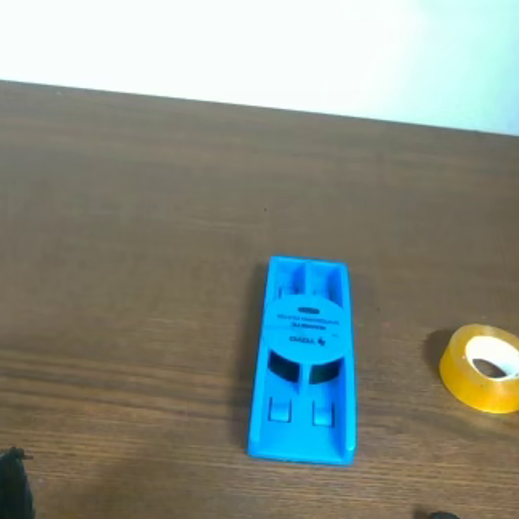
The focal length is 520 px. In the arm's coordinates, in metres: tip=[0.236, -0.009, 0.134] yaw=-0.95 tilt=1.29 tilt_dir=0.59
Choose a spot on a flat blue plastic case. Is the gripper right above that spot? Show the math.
Flat blue plastic case: pixel (303, 359)
Where the gripper would land: below the picture
Offset right in the picture: about 0.022 m
Offset up in the picture: about 0.136 m
Picture right, in the arm's axes = (cos(yaw), sin(yaw)) = (cos(-0.95), sin(-0.95)) = (0.582, -0.813)
Picture up, in the arm's axes = (-sin(yaw), cos(yaw)) = (0.813, 0.582)
Move = offset right * picture right + offset up * picture up = 0.022 * (0.582, -0.813) + 0.136 * (0.813, 0.582) = (0.123, 0.061) m
Target = tip + move = (0.236, -0.009) + (0.123, 0.061) = (0.359, 0.052) m
Distance to move = sqrt(0.123^2 + 0.061^2) = 0.137 m
Lined up (within 0.02 m)? 0.137 >= 0.02, so no
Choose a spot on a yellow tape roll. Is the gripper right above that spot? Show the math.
Yellow tape roll: pixel (492, 367)
Where the gripper would land: below the picture
Offset right in the picture: about 0.144 m
Offset up in the picture: about 0.163 m
Picture right, in the arm's axes = (cos(yaw), sin(yaw)) = (cos(-0.95), sin(-0.95)) = (0.582, -0.813)
Picture up, in the arm's axes = (-sin(yaw), cos(yaw)) = (0.813, 0.582)
Move = offset right * picture right + offset up * picture up = 0.144 * (0.582, -0.813) + 0.163 * (0.813, 0.582) = (0.216, -0.022) m
Target = tip + move = (0.236, -0.009) + (0.216, -0.022) = (0.452, -0.031) m
Distance to move = sqrt(0.216^2 + (-0.022)^2) = 0.217 m
Lined up (within 0.02 m)? 0.217 >= 0.02, so no
